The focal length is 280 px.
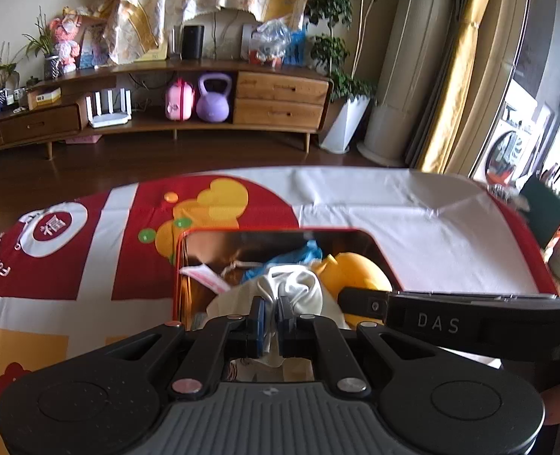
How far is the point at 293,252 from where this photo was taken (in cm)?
27.4

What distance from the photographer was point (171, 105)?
129.2 centimetres

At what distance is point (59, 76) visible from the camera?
1.03m

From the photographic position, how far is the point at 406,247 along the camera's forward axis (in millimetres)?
365

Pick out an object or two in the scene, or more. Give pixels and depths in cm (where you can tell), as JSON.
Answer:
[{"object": "white cloth", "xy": [295, 286]}, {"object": "red tin box", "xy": [273, 232], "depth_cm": 25.9}, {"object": "toy", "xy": [359, 271]}, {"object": "wooden TV console", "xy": [197, 110], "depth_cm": 137.1}]

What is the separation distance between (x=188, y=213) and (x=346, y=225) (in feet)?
0.68

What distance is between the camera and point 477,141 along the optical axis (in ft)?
4.62

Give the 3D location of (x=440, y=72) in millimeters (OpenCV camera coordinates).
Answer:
(951, -914, 1269)

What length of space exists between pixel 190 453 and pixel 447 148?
1.86m

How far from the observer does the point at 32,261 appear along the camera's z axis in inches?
9.04

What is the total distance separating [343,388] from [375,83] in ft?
6.28

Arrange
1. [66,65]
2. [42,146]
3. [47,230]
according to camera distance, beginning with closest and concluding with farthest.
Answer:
1. [47,230]
2. [66,65]
3. [42,146]

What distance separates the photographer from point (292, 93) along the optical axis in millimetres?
1393

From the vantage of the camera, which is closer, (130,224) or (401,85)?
(130,224)

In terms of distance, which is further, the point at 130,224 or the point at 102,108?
the point at 102,108

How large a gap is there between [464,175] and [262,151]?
133.2cm

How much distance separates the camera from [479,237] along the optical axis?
404 mm

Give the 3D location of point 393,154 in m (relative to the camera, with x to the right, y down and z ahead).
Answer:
(0.757, -0.488, 1.715)
